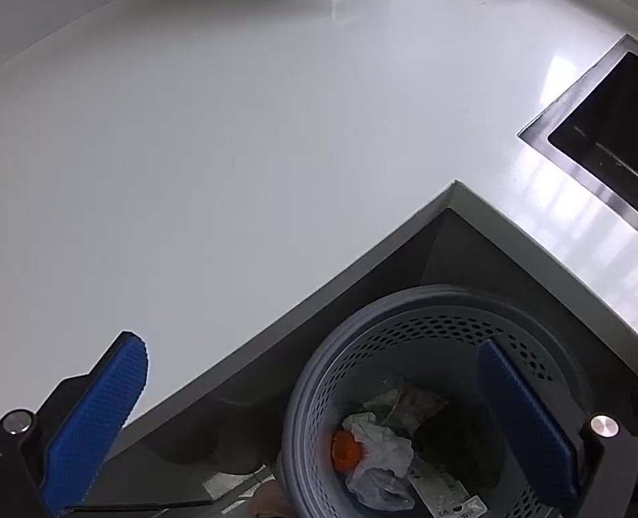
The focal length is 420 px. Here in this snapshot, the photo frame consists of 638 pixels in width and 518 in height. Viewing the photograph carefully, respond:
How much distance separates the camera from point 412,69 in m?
0.414

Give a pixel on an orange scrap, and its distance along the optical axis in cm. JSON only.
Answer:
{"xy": [344, 449], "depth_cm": 45.2}

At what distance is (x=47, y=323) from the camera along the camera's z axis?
0.275m

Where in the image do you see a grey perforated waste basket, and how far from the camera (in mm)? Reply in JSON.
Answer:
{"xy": [384, 309], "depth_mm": 346}

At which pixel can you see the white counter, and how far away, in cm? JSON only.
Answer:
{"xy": [211, 147], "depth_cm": 36.4}

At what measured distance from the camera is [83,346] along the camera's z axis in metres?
0.266

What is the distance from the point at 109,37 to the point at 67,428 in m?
0.637

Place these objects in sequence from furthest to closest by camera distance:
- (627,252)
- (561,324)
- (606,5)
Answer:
(606,5)
(561,324)
(627,252)

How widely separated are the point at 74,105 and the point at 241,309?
1.182 ft

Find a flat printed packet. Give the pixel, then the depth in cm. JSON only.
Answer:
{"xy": [455, 504], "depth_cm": 38.7}

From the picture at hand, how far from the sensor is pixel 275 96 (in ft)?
1.303

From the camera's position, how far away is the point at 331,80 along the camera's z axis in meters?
0.408

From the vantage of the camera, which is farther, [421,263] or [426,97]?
[421,263]

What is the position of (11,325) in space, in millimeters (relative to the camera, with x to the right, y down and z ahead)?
(-255, 62, 274)

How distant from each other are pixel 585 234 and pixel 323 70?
313mm

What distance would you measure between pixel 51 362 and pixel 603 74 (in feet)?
2.234

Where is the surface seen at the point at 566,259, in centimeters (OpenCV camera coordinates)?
(19.4, 0.4, 28.5)

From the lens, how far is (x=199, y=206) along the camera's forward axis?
0.328 meters

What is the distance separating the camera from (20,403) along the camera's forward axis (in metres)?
0.240

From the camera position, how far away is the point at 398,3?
1.670 ft

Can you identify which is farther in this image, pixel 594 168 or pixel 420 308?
pixel 594 168
